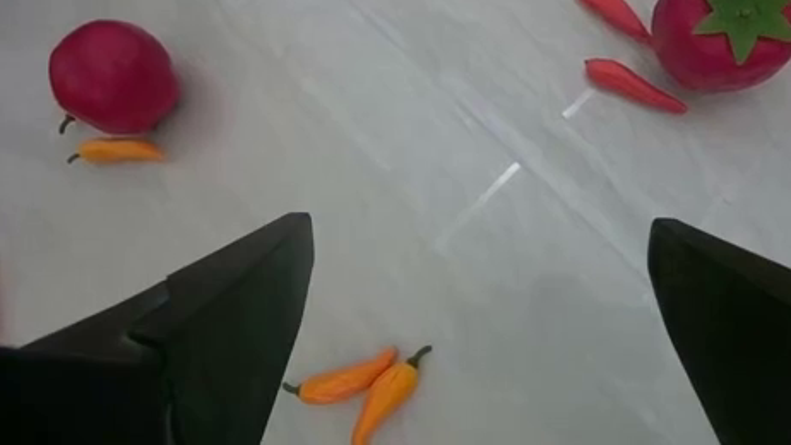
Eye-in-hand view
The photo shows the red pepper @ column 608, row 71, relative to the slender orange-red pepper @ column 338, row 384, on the right.
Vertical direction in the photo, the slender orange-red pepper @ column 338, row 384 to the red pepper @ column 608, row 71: up.
